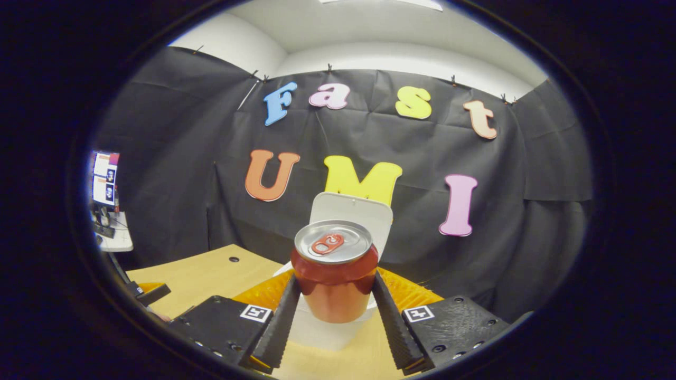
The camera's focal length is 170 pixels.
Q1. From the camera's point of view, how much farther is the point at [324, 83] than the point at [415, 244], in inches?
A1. 7.5

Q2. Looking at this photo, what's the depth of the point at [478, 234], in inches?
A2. 22.4

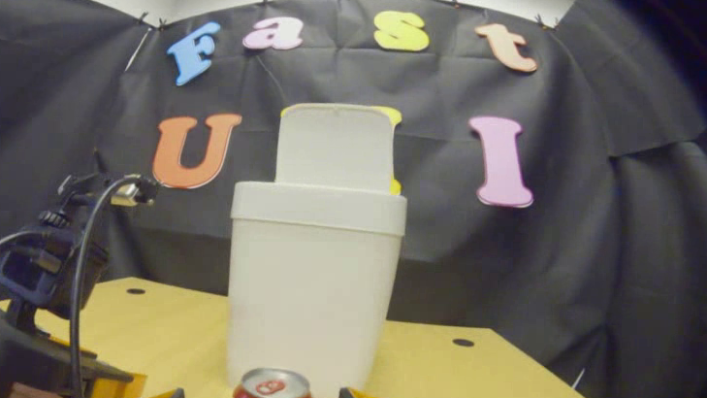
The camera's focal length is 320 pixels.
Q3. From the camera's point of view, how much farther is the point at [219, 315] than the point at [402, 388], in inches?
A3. 8.4

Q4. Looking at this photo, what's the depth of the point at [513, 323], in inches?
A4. 29.6

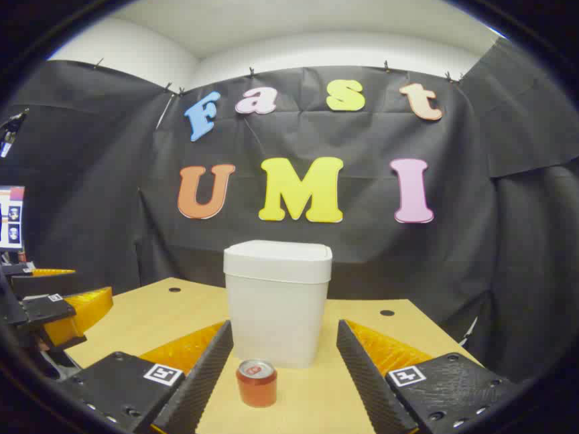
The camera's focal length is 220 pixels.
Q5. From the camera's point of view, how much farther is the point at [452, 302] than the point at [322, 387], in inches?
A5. 14.9

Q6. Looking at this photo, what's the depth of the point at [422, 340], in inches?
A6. 16.5

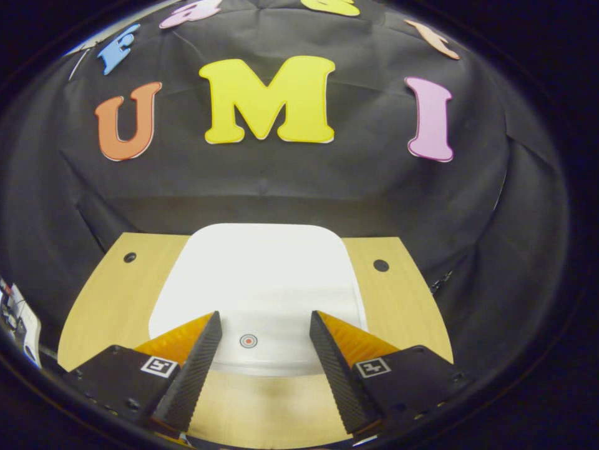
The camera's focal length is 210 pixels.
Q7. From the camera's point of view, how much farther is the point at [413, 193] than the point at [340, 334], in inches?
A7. 18.3

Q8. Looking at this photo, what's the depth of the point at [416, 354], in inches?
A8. 2.6

